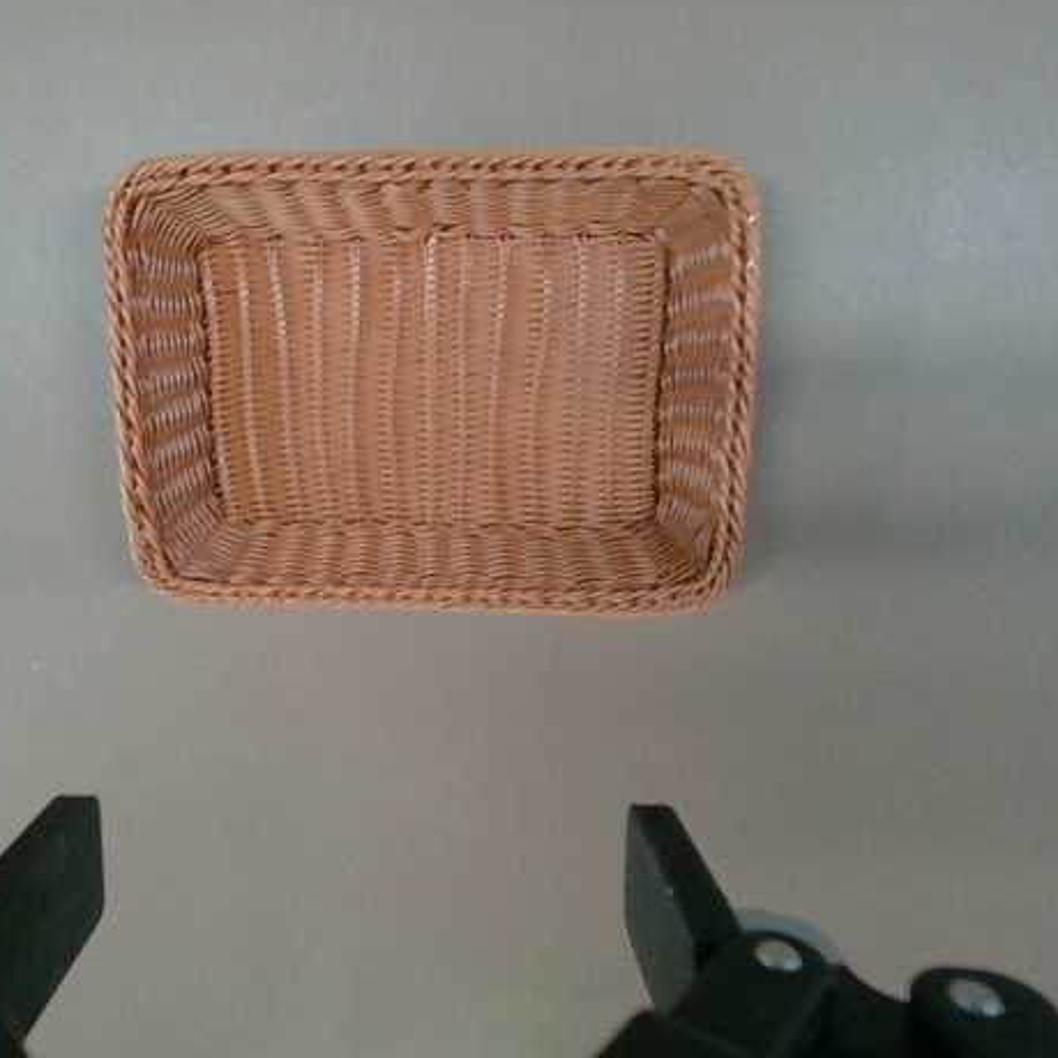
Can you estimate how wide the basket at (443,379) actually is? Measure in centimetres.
24.1 centimetres
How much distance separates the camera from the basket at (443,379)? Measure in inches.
21.0 inches
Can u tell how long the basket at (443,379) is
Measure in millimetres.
343 millimetres
